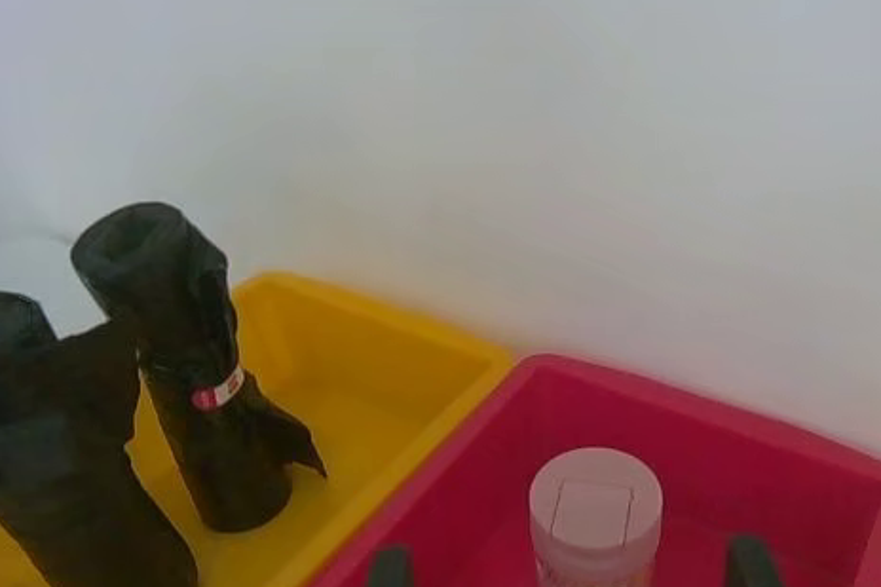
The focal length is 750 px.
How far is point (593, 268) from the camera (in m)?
0.334
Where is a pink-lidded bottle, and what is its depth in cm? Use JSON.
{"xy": [597, 498], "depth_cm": 27.6}
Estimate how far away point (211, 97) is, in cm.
40.5
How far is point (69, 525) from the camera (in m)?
0.269
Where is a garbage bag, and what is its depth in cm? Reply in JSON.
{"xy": [149, 266], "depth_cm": 26.9}
